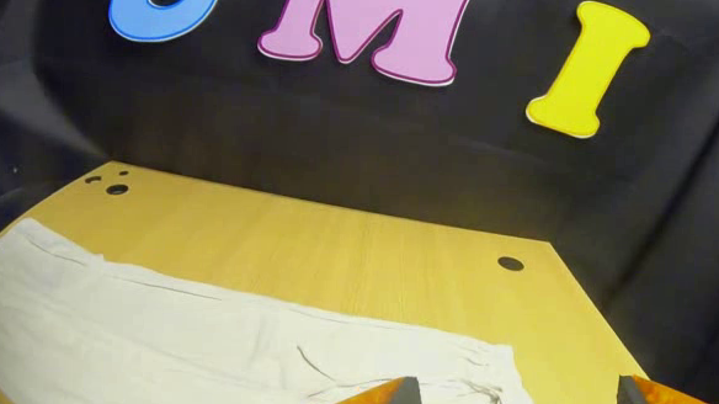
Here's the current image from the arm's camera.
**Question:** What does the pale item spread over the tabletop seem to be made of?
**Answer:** It seems to be made of soft, wrinkled fabric.

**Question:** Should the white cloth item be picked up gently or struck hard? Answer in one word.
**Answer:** Gently

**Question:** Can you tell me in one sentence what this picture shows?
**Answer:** A white cloth item with thin strings lies on a light wood-look table, in front of a black backdrop decorated with colorful letter-like shapes.

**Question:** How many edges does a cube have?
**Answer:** A cube has twelve edges.

**Question:** I'd like to know the distance between the point at (243, 387) and the point at (527, 134). [centimeters] Use a full sentence.
**Answer:** A straight line from the point at (243, 387) to the point at (527, 134) would be 70.4 centimetres long.

